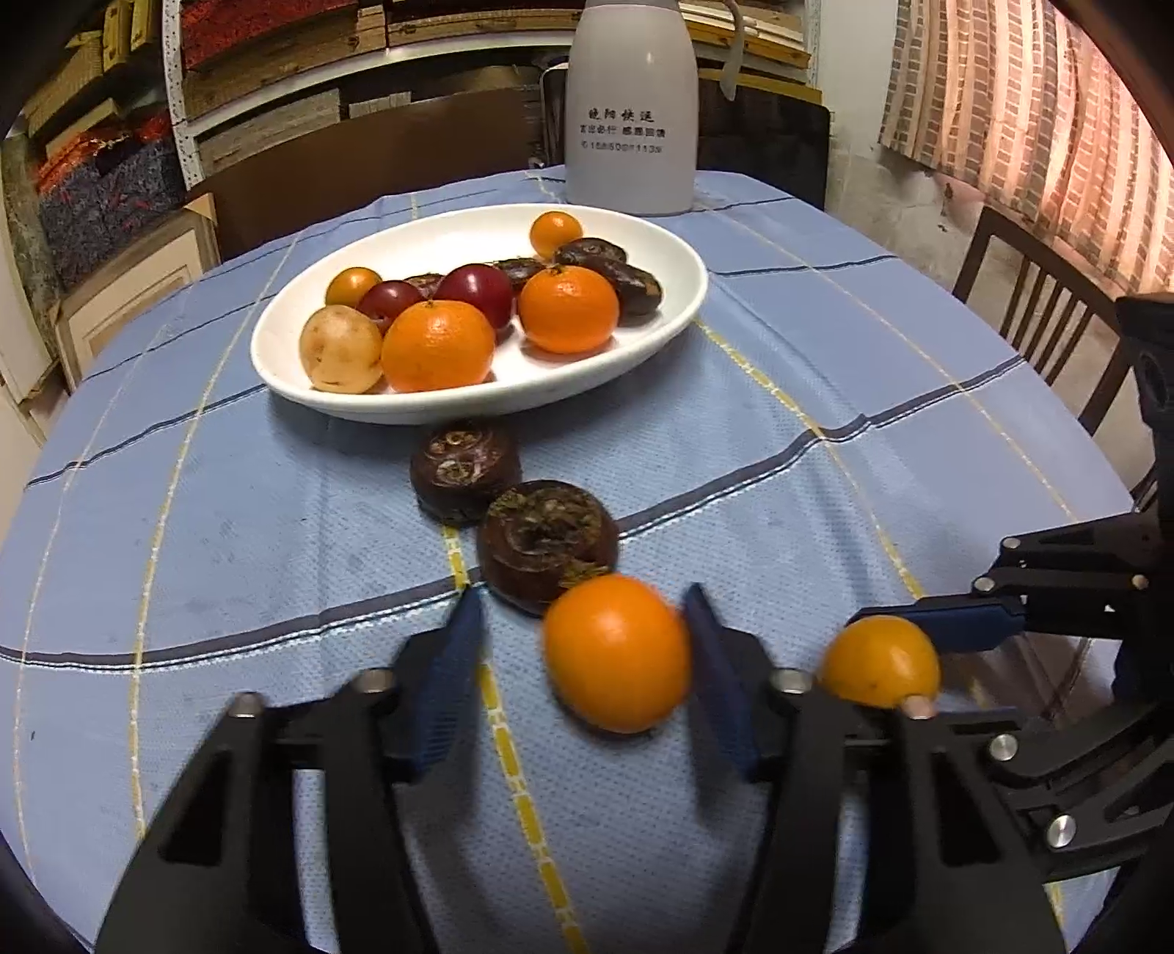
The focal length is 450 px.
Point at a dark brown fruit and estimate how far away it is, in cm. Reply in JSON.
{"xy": [545, 543], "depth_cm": 12.5}
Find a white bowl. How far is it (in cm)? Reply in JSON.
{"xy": [412, 400], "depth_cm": 14.2}
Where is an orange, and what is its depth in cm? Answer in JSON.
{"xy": [618, 652], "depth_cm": 9.5}
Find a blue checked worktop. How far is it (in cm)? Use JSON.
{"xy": [219, 529], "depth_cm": 15.3}
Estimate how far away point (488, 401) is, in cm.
14.9
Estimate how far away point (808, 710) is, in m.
0.066
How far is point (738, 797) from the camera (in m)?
0.095
